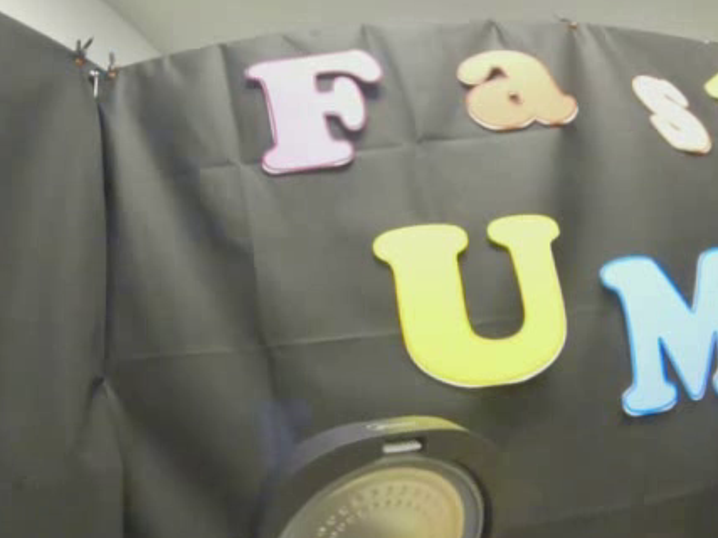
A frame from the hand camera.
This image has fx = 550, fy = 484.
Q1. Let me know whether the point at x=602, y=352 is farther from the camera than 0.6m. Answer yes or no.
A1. yes

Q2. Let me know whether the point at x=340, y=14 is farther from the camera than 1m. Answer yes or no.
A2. yes

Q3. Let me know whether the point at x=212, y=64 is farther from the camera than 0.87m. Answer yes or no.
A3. yes

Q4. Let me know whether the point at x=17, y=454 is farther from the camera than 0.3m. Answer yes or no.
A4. yes

